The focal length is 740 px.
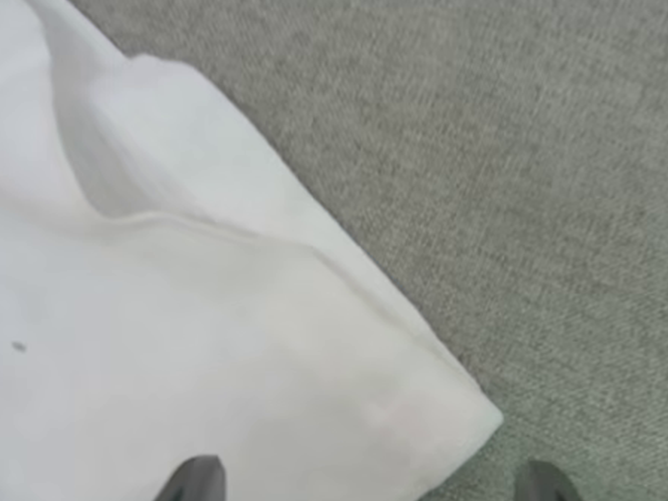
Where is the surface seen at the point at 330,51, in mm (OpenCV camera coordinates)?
(-1, -38, 147)

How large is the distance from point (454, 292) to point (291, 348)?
33mm

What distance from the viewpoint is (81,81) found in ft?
0.439

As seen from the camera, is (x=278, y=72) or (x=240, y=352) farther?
(x=278, y=72)

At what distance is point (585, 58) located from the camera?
0.487 feet

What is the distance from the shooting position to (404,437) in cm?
11.5

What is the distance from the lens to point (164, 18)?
149 mm

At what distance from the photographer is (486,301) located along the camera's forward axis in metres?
0.131

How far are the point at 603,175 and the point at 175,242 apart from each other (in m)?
0.080

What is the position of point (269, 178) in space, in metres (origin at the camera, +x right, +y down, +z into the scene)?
(-0.011, -0.012, 0.129)

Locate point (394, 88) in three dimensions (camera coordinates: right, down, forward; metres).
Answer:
(0.012, -0.030, 0.145)

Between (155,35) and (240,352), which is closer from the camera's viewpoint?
(240,352)

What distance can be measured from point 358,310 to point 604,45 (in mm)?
77

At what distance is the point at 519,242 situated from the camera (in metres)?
0.135

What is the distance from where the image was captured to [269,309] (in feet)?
0.388

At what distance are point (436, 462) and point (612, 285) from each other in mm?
47

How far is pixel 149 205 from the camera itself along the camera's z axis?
125 millimetres

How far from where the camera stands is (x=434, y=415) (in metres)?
0.116

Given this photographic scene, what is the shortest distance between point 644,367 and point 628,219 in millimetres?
28

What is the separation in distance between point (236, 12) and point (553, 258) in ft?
0.253
